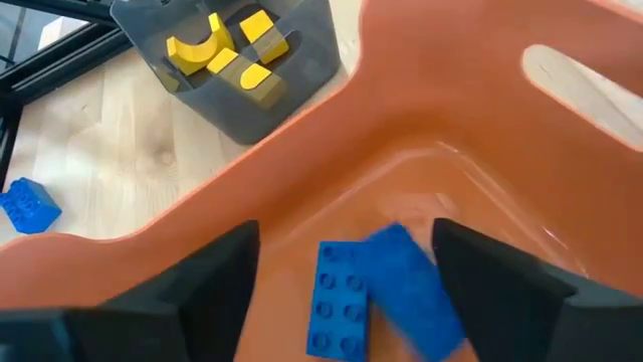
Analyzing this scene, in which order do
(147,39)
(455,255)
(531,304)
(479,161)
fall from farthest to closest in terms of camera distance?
(147,39)
(479,161)
(455,255)
(531,304)

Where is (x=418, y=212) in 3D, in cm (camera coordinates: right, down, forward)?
(6.1, 2.2, 20.3)

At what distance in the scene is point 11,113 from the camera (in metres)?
0.434

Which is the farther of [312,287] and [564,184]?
[312,287]

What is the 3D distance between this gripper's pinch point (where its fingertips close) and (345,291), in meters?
0.080

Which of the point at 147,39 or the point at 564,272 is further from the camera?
the point at 147,39

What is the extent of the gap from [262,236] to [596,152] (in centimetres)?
18.4

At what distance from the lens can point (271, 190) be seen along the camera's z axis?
200mm

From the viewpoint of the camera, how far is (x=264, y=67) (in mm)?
244

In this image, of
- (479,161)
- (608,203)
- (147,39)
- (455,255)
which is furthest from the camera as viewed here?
(147,39)

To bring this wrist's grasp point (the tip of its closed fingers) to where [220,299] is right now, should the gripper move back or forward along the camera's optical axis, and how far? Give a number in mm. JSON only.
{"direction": "back", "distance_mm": 36}

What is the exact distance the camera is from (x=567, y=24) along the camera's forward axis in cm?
11.1

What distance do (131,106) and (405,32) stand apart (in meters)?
0.332

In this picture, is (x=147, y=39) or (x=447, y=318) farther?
(x=147, y=39)

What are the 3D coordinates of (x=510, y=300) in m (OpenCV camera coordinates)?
(0.041, 0.026, 0.068)

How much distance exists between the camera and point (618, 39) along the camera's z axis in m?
0.103

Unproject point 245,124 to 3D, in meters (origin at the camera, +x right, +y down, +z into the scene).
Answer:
(-0.061, -0.043, 0.259)

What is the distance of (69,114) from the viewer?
0.399 metres

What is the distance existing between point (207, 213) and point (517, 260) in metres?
0.161

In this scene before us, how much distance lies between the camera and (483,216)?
0.190 metres

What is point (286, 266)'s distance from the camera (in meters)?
0.216

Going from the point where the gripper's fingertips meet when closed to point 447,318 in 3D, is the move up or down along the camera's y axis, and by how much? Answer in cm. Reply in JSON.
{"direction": "down", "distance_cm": 4.6}

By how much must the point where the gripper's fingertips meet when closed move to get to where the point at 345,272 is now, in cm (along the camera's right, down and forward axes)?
(0.3, 3.5, 7.3)

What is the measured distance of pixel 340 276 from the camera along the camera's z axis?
0.182 meters

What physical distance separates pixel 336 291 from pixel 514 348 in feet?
0.391

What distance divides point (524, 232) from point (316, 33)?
19.5 centimetres

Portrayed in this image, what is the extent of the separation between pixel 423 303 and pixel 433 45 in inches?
4.89
